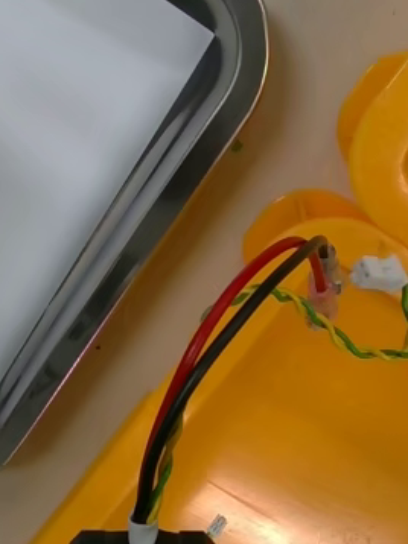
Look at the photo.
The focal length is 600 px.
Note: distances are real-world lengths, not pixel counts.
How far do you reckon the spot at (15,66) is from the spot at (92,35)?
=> about 1.3in
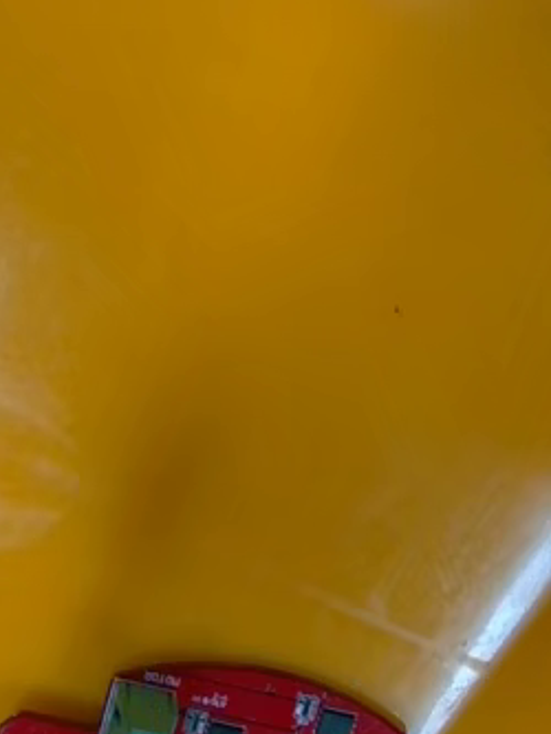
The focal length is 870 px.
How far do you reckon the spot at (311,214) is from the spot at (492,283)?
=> about 1.1in
